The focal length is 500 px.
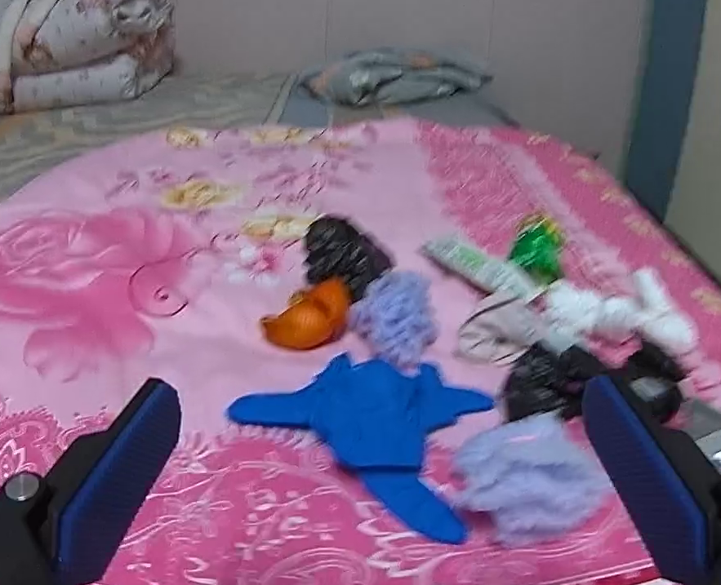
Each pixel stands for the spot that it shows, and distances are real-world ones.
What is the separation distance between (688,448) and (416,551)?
0.558ft

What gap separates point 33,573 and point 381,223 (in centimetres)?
51.2

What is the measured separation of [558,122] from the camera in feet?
5.75

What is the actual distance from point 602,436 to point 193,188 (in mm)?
599

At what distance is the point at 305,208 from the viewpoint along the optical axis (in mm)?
573

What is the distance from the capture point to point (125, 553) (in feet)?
0.69

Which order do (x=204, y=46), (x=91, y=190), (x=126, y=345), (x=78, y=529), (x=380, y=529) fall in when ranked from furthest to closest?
(x=204, y=46) → (x=91, y=190) → (x=126, y=345) → (x=380, y=529) → (x=78, y=529)

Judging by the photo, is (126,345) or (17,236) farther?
(17,236)

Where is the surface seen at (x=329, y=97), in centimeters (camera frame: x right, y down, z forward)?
(-8.4, -50.9, 124.6)

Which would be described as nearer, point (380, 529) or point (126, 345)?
point (380, 529)

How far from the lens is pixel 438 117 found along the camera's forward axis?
1.18 meters

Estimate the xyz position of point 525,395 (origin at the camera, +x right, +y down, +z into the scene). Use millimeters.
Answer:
(106, 68, 308)

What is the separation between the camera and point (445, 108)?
1260 millimetres

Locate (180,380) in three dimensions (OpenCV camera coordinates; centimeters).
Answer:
(-12.3, 6.2, 32.6)

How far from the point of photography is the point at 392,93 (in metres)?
1.24

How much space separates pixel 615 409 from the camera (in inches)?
3.81

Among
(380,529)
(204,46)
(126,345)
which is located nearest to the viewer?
(380,529)

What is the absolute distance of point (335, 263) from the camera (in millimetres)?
409

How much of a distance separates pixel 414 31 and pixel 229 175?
128.4 centimetres

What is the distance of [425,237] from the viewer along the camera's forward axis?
0.52 m

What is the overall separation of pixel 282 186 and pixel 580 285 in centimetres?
38.3

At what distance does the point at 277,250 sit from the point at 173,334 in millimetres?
149

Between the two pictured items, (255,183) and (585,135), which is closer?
(255,183)
